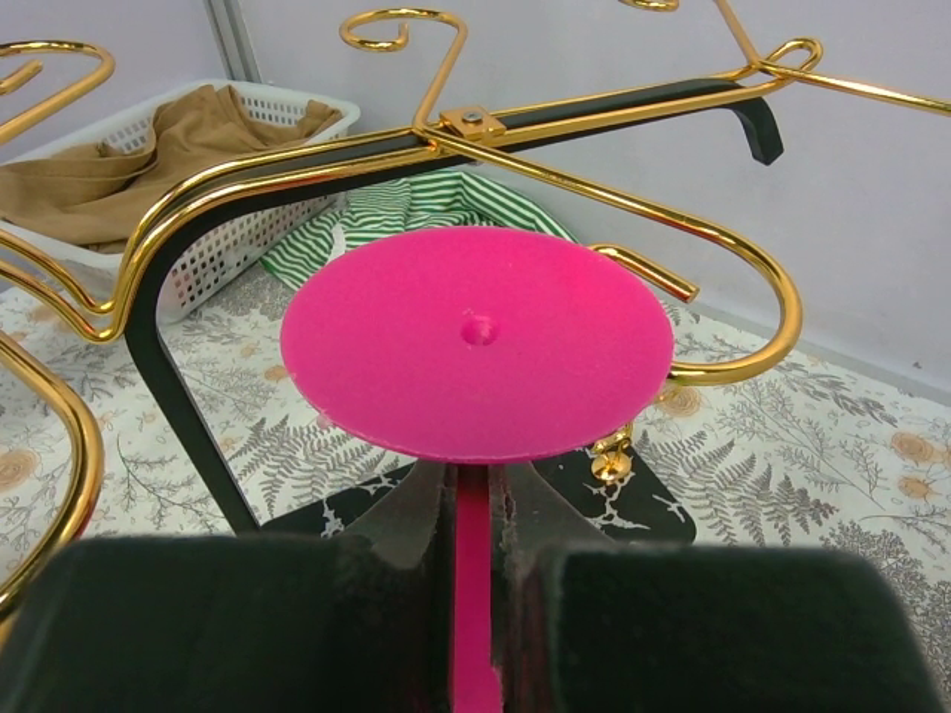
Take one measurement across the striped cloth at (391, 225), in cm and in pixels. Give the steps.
Real size ≈ 28.0 cm
Edge pixels: (274, 246), (532, 202)
Apparent size = √((532 − 274)² + (246 − 202)²) = 262 px
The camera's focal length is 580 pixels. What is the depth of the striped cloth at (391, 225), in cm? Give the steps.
Depth = focal length × real size / apparent size = 580 × 28.0 / 262 = 62.0 cm
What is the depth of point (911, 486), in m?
0.411
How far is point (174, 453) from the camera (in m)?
0.448
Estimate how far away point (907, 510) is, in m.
0.398
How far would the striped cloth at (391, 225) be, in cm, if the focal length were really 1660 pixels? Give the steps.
Depth = focal length × real size / apparent size = 1660 × 28.0 / 262 = 177.4 cm
